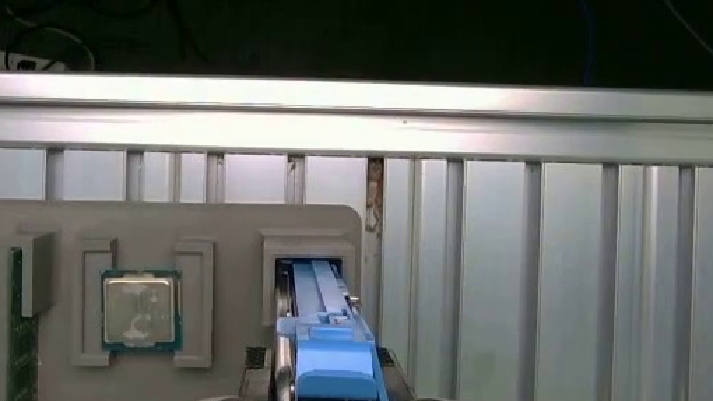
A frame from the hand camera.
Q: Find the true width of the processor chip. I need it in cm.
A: approximately 3.5 cm
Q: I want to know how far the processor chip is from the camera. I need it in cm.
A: approximately 25.3 cm
